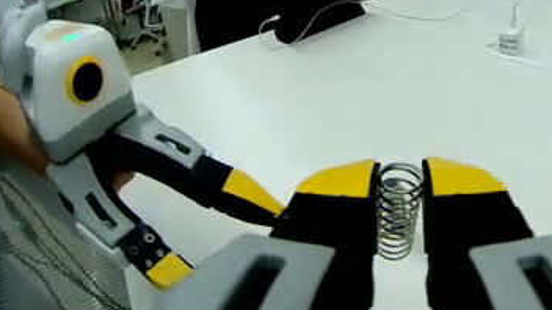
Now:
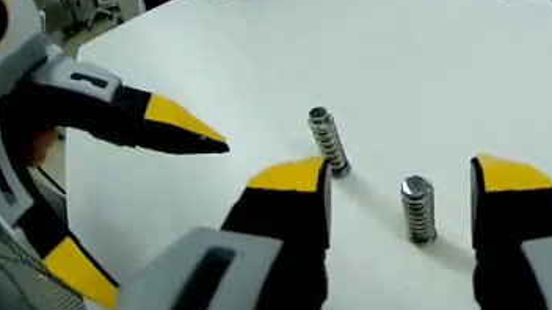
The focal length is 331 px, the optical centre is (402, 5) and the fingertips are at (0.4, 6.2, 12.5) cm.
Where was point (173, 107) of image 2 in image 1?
[250, 183]
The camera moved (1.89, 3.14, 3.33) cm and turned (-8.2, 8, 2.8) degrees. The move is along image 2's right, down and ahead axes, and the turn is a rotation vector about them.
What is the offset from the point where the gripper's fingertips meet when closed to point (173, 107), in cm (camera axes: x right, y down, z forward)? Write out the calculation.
Match in image 1: (250, 183)
Lens distortion: too large to triangulate
Depth by eye: about 13.7 cm
Right of the camera: about -12.1 cm
Down from the camera: about 5.4 cm
Offset = (right, down, depth) - fingertips = (-12.1, 5.4, 13.7) - (0.4, 6.2, 12.5) = (-12.5, -0.8, 1.2) cm
If I closed now, would that point be between the fingertips? no
